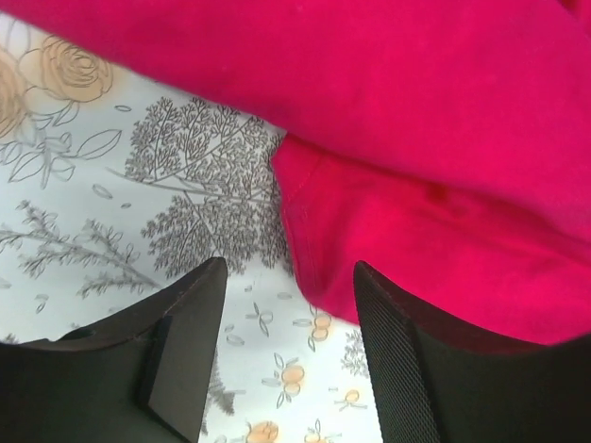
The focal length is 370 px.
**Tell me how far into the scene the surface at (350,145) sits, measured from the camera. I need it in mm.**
Approx. 143 mm

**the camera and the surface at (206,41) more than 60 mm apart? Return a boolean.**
True

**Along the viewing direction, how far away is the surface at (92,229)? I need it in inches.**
Approx. 6.4 in

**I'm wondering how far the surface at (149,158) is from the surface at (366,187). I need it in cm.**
Approx. 9.8 cm

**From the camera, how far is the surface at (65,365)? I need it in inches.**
Approx. 1.8 in

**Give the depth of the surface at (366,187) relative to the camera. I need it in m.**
Approx. 0.172 m

